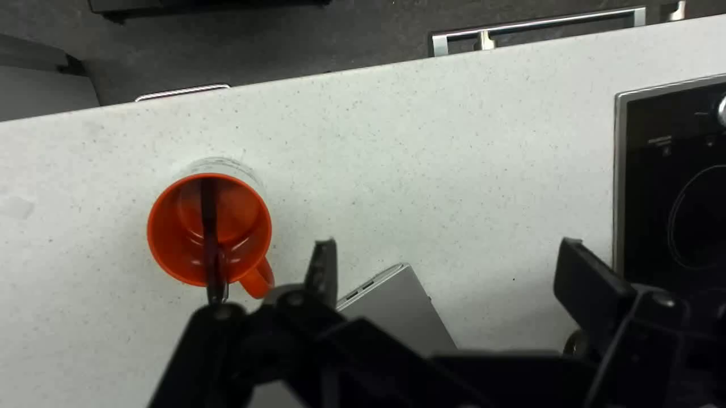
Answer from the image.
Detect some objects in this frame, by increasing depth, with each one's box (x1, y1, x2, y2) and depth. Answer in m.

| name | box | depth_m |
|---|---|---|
| orange and white mug | [147, 157, 274, 299] | 0.321 |
| silver laptop | [249, 264, 456, 408] | 0.429 |
| black cooktop | [614, 75, 726, 292] | 0.521 |

